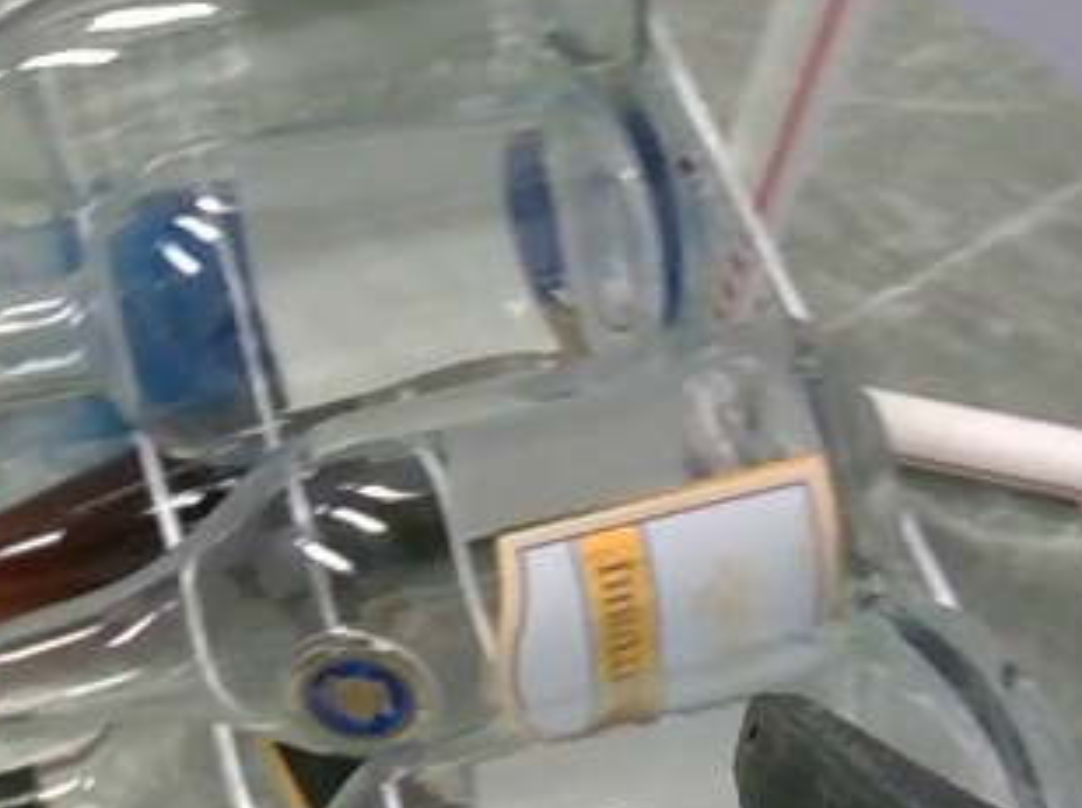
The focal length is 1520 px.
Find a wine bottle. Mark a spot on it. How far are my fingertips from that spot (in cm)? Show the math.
Where the fingertips would meet: at (287, 726), depth ≈ 14.9 cm
Wine bottle: at (530, 557), depth ≈ 35.0 cm
Forward = object depth − fingertip depth = 35.0 − 14.9 = 20.1 cm
Right of the fingertips ≈ 4.8 cm
Down from the fingertips ≈ -1.3 cm
Total distance = √(forward² + right² + down²) = √(20.1² + 4.8² + (-1.3)²) = 20.7 cm
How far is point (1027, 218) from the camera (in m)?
0.63
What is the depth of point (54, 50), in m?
0.45
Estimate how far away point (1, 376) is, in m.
0.41
